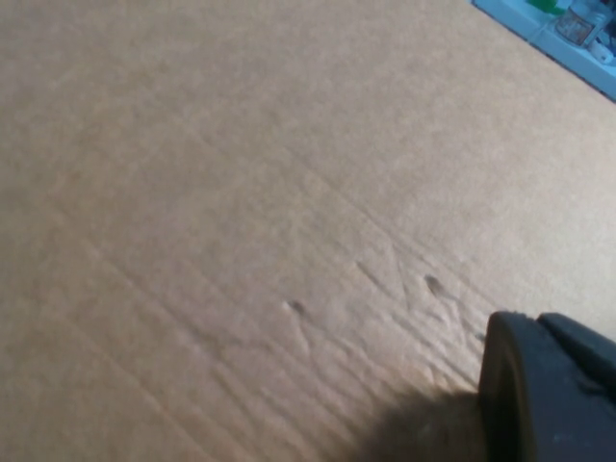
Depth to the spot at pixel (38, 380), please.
From the lens, the spot at pixel (38, 380) is about 11.4 centimetres away.

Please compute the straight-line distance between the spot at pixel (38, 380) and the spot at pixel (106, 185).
The actual distance between the spot at pixel (38, 380) and the spot at pixel (106, 185) is close to 5.4 centimetres.

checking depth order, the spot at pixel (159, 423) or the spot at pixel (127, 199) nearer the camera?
Of the spot at pixel (159, 423) and the spot at pixel (127, 199), the shallower in depth is the spot at pixel (159, 423).

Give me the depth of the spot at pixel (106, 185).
From the lens, the spot at pixel (106, 185) is about 14.9 centimetres away.

